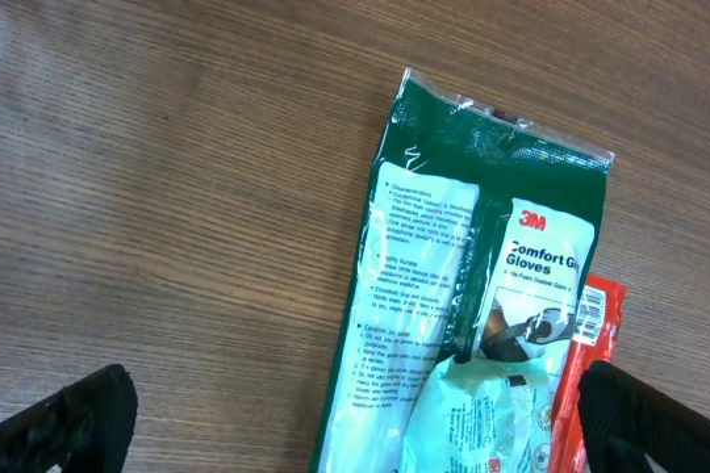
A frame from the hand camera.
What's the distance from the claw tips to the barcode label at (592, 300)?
19.4 centimetres, roughly.
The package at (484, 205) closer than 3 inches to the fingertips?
No
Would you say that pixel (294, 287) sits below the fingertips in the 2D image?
No.
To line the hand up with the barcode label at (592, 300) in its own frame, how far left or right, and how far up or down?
It's 13.1 centimetres right and 6.4 centimetres down in the gripper's frame.
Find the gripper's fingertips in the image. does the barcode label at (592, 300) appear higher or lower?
The barcode label at (592, 300) is higher in the image.
